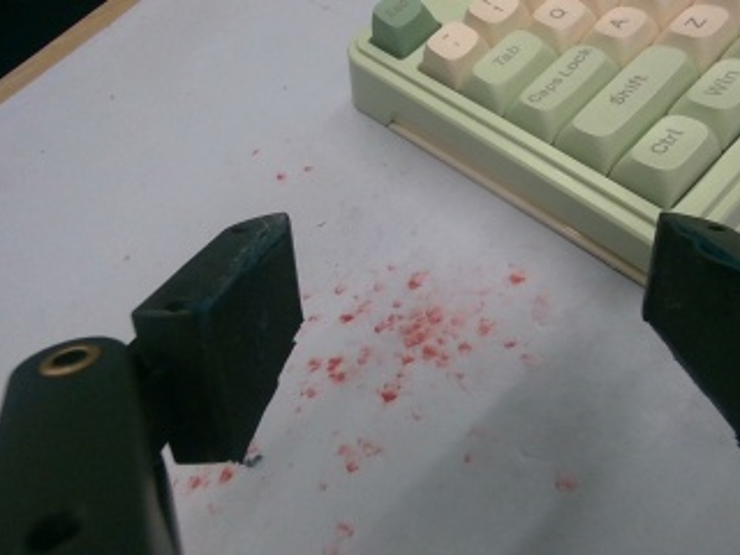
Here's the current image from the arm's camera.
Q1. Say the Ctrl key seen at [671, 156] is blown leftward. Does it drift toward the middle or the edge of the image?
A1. the middle

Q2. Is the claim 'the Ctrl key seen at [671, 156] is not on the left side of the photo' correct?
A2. yes

